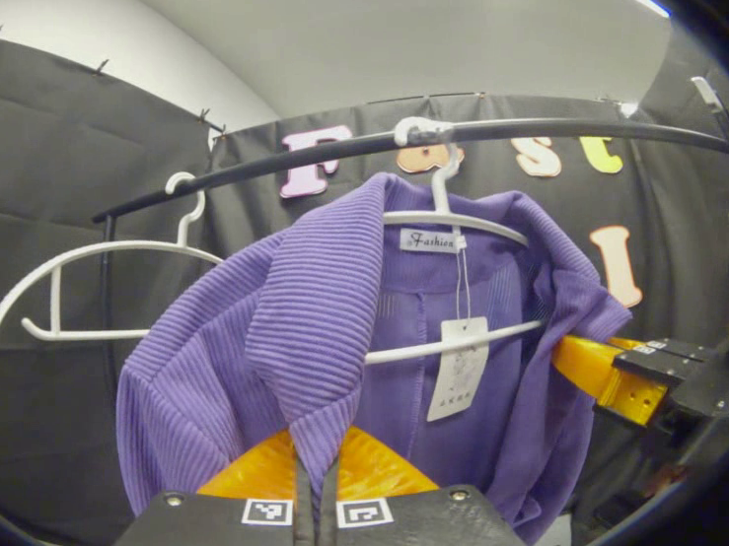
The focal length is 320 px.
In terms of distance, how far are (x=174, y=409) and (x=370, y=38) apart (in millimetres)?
2431

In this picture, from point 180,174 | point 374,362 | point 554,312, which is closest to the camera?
point 374,362

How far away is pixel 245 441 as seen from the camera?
138mm

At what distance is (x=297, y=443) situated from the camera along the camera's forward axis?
0.353ft

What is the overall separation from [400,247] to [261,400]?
138mm

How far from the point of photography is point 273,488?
78 millimetres

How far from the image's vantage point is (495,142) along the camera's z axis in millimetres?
995

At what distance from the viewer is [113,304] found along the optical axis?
0.697 metres

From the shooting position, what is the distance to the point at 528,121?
20.5 cm

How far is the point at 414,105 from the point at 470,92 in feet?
5.804

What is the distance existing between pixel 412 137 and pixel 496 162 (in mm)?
924

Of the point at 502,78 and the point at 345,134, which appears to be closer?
the point at 345,134

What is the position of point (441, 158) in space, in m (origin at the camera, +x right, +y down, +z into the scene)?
(0.286, -0.450, 1.026)

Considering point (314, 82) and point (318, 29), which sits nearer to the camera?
point (318, 29)

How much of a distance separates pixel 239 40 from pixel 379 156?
5.210 ft

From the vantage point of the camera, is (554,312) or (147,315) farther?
(147,315)

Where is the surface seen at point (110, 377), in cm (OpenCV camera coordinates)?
(-36.3, 18.7, 33.1)

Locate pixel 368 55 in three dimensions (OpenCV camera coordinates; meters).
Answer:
(0.122, -1.801, 1.811)

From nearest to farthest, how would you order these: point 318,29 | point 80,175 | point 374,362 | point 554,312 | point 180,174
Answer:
point 374,362 < point 554,312 < point 180,174 < point 80,175 < point 318,29

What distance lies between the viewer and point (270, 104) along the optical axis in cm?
231.5

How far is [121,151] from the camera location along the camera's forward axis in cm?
74.5

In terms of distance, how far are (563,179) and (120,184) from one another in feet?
4.952

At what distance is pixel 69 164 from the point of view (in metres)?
0.560
